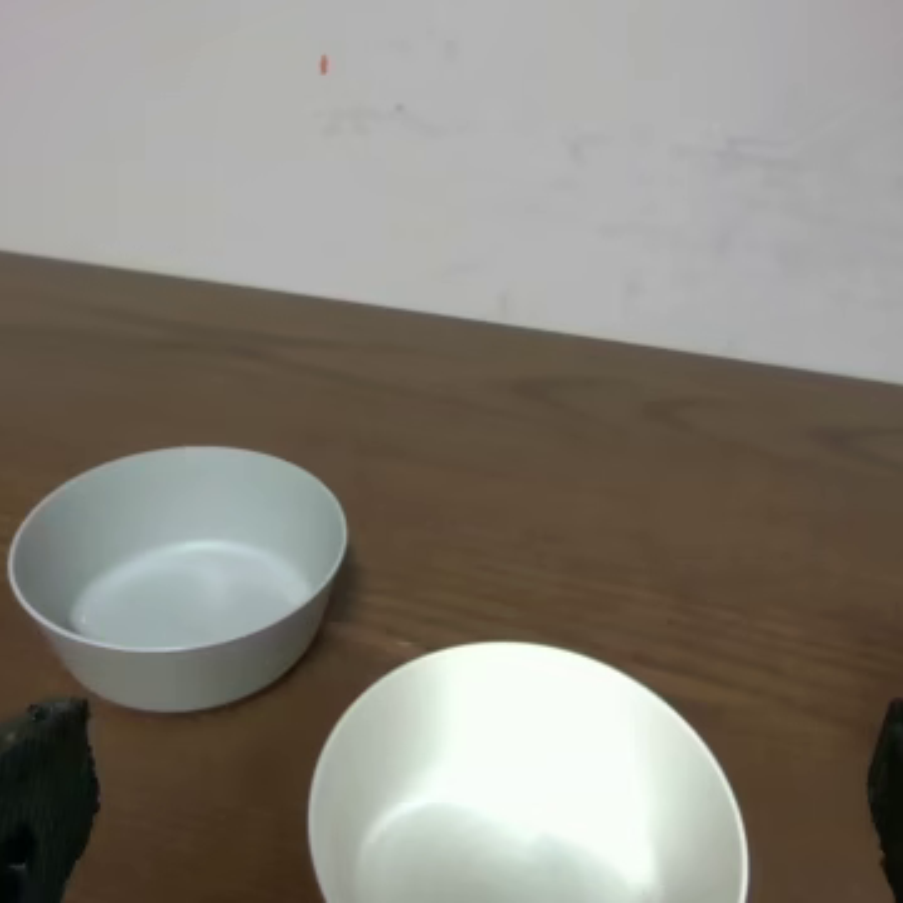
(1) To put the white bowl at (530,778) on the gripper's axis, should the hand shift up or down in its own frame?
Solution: Go down.
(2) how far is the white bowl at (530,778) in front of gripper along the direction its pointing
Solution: 0.129 m in the pointing direction.
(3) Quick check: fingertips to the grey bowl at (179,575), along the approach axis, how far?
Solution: About 0.221 m along the axis.
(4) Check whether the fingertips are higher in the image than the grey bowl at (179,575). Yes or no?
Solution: No.
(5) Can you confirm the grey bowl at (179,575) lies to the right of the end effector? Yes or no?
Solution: no
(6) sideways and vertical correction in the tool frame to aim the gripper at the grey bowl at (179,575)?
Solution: The gripper should go 0.126 m to the left and 0.129 m down.
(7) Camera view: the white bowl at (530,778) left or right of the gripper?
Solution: Going by the photo, right.
